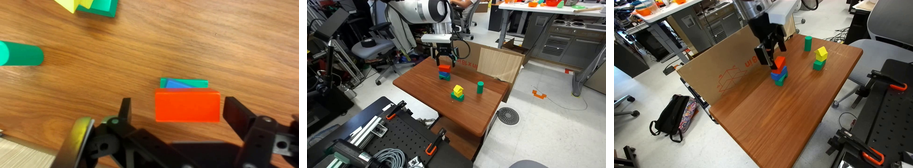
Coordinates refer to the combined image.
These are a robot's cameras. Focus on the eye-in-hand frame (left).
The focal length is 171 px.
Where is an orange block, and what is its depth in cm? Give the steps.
Position in the image: (187, 106)
Endpoints: (154, 105), (220, 105)
Apparent size = 220 - 154 = 66 px
Physical size: about 5.8 cm
Distance = focal length * physical size / apparent size = 171 * 5.8 / 66 = 15.0 cm
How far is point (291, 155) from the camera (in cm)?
11.1
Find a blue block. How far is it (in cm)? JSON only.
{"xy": [174, 84], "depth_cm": 20.8}
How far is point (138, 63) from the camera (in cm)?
25.2
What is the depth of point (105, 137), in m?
0.110
